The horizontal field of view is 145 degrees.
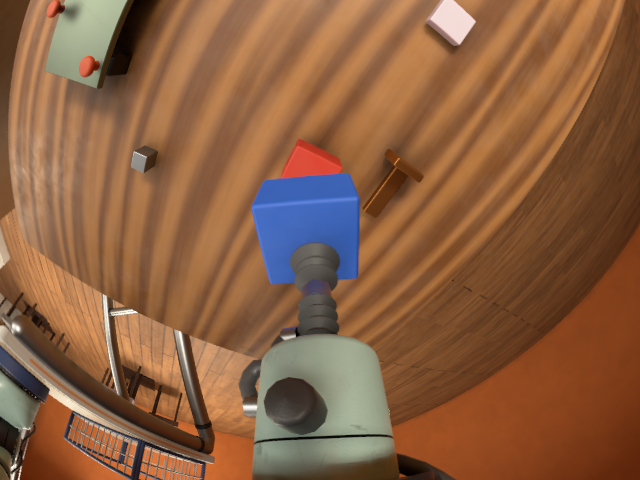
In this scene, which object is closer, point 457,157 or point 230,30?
point 230,30

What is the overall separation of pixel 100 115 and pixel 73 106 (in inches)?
2.41

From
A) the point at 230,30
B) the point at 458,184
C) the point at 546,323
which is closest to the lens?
the point at 230,30

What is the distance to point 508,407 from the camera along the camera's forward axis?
7.270 ft

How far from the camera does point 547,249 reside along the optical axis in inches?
53.29

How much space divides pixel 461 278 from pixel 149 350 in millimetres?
2745

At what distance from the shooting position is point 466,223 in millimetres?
318

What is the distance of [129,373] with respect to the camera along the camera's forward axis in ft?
7.64

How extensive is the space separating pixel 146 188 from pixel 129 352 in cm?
280.5

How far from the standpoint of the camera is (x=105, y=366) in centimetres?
234.7

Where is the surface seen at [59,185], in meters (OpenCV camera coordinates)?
(-0.423, -0.088, 0.245)

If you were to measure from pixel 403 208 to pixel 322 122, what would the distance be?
144 mm

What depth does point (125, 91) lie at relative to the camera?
0.20m

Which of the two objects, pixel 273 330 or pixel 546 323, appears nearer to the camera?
pixel 273 330

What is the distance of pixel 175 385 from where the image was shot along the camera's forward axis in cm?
239.9

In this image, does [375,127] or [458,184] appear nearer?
[375,127]

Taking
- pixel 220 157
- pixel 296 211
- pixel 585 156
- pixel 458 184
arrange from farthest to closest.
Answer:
pixel 585 156 → pixel 458 184 → pixel 220 157 → pixel 296 211

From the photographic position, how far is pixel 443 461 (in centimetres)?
251.5

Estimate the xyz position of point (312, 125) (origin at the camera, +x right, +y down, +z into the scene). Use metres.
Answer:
(-0.008, -0.118, 0.242)

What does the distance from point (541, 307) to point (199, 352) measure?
10.872 feet

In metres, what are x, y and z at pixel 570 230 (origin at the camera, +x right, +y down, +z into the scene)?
(1.939, -0.074, 1.263)

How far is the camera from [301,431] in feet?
0.14

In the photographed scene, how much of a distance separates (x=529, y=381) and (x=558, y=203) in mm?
2649
